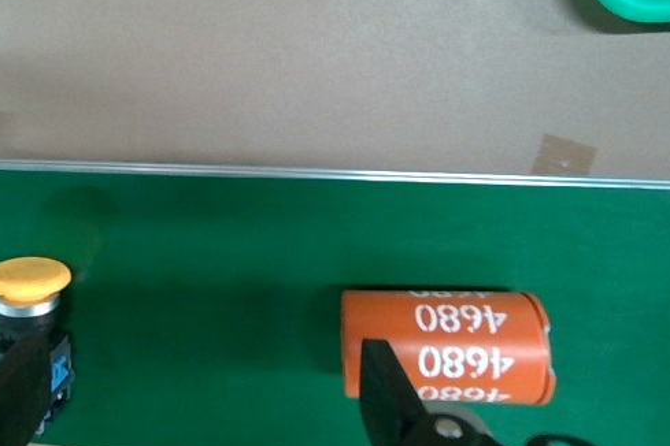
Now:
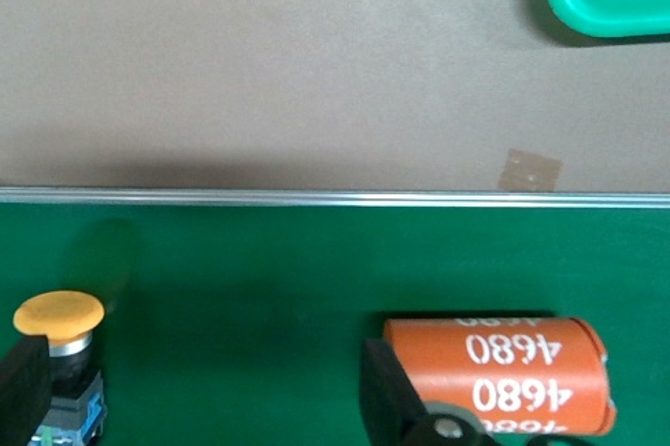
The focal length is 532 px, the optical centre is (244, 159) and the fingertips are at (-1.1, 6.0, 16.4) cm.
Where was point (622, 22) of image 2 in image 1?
[665, 8]
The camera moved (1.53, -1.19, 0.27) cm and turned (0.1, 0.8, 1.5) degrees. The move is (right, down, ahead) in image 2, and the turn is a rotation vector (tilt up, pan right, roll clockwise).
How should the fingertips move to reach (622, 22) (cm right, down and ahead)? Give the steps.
In image 1: (665, 8)
Lens distortion: small
With the camera's turn undone = (665, 8) rotated by (-0.1, -0.8, -1.5) degrees = (649, 0)
Disparity in x = 649 - 622 = 27 px
Pixels from centre = 649 - 244 = 405 px
Depth = (focal length * move right - pixels from centre * move ahead) / disparity = (532 * 1.53 - 405 * 0.27) / 27 = (813.96 - 109.35) / 27 = 704.61 / 27 = 26.1 cm
Right of the camera ~ 18.8 cm
Down from the camera ~ -6.8 cm
From the fingertips = (right, down, depth) - fingertips = (18.8, -6.8, 26.1) - (-1.1, 6.0, 16.4) = (19.9, -12.8, 9.7) cm
If I closed now, would that point be between the fingertips? no
